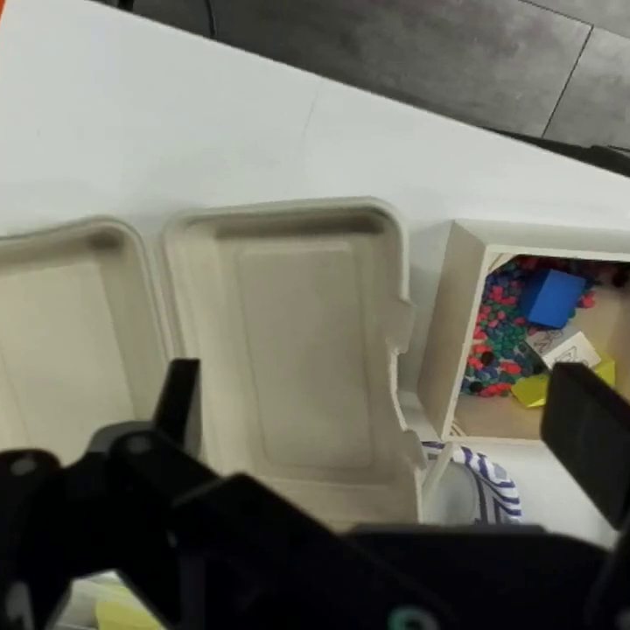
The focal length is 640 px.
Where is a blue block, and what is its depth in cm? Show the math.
Position in the image: (554, 287)
Edges: (541, 325), (559, 272)
Apparent size = √((559 - 541)² + (325 - 272)²) = 56 px
True size ≈ 3.6 cm
Depth = focal length · true size / apparent size = 640 · 3.6 / 56 = 41.1 cm
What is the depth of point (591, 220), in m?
0.42
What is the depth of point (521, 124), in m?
1.19
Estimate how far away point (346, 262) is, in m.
0.38
